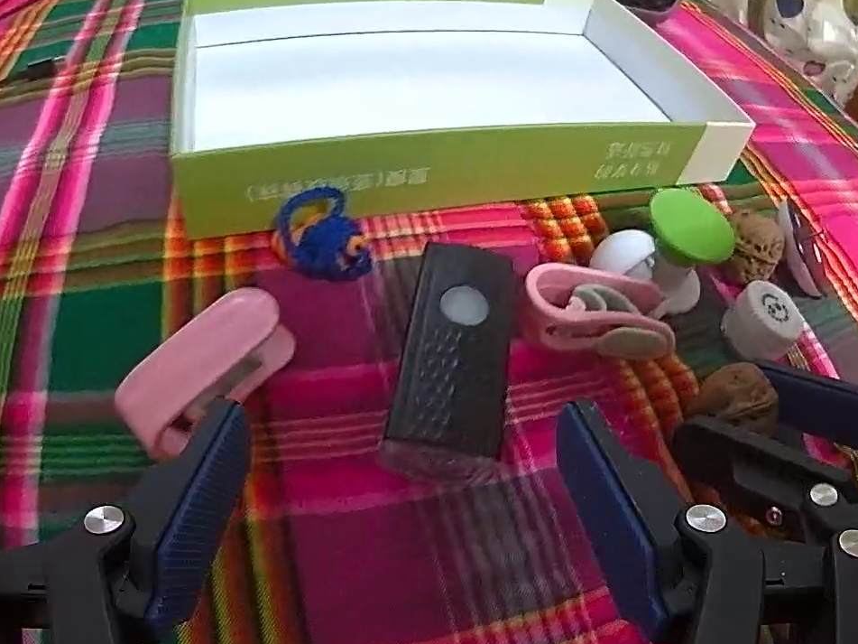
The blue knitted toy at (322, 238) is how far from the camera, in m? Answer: 0.161 m
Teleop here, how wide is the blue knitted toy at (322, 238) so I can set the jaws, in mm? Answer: 24 mm
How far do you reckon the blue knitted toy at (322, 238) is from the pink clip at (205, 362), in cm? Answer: 5.4 cm
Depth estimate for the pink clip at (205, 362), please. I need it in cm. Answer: 12.2 cm
